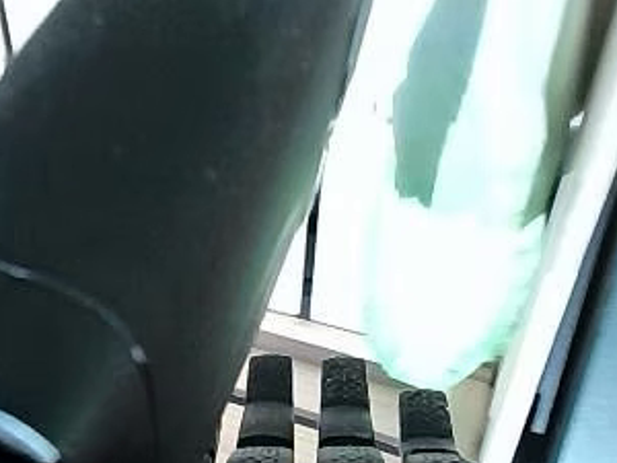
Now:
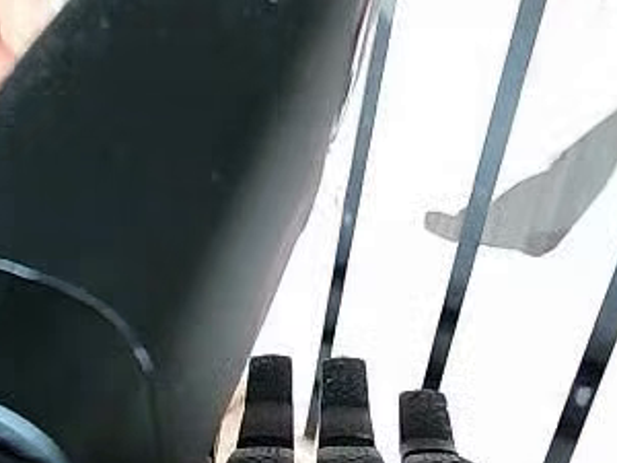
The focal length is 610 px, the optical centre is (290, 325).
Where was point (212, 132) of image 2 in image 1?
on the gripper
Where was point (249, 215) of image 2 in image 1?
on the gripper
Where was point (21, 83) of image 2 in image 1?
on the gripper
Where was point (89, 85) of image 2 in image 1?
on the gripper
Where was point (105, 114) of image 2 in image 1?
on the gripper
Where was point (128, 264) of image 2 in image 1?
on the gripper
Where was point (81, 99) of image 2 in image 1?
on the gripper
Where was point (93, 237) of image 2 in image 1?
on the gripper
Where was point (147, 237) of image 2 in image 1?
on the gripper
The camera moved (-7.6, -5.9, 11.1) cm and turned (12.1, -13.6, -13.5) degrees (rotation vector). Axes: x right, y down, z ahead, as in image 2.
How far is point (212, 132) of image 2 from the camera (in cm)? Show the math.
Same point in image 1: it moves with the camera, so can't triangulate
Depth by eye ≈ 5.9 cm
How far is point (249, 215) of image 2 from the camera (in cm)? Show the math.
Same point in image 1: it moves with the camera, so can't triangulate
Depth by eye ≈ 6.1 cm
